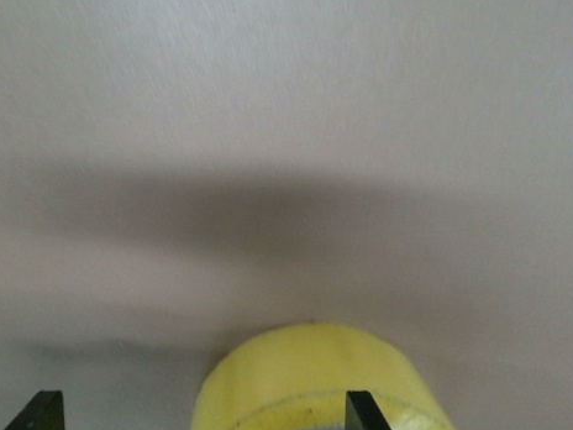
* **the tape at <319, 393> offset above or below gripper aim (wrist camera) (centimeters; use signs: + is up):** 0.7
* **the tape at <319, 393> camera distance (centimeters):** 15.5
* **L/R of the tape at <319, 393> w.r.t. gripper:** right
